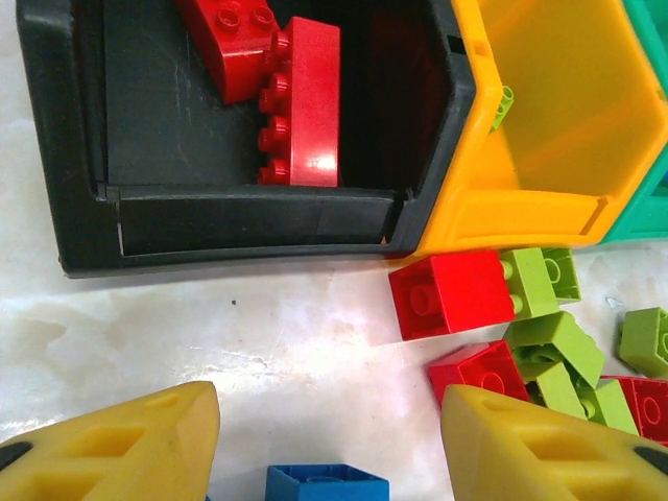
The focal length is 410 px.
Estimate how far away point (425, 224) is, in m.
0.156
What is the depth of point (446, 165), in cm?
14.2
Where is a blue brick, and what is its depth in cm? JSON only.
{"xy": [326, 485], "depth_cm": 12.3}
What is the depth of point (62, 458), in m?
0.060
